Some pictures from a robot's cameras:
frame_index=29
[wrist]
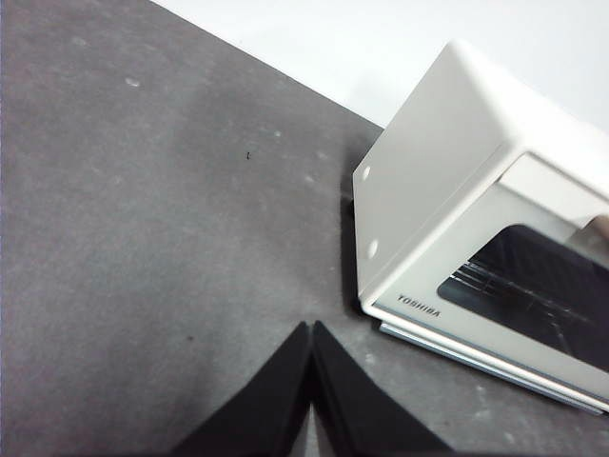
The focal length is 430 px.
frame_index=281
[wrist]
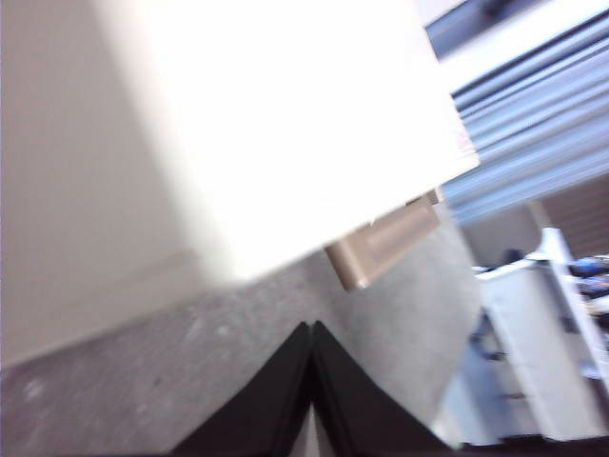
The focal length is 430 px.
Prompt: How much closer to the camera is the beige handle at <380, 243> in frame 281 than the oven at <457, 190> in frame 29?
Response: 8.3 cm

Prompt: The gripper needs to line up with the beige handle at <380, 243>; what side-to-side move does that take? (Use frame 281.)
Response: Right 3.3 cm

